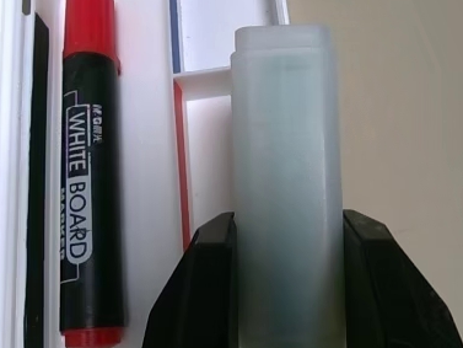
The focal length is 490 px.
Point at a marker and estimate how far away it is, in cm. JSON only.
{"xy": [92, 294], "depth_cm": 13.7}
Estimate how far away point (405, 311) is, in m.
0.082
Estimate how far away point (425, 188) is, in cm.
15.8
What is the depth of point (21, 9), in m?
0.162
